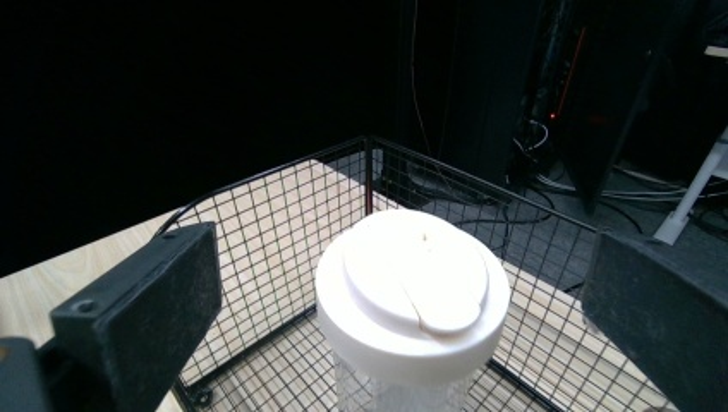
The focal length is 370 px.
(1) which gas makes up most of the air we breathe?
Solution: nitrogen
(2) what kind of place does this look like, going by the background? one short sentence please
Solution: it looks like a dim indoor workspace with dark walls and loose cables on the floor.
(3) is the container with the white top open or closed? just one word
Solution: closed
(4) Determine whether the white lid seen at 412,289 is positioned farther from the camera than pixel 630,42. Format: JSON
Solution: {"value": false}
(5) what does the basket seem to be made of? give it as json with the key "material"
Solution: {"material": "metal wire"}
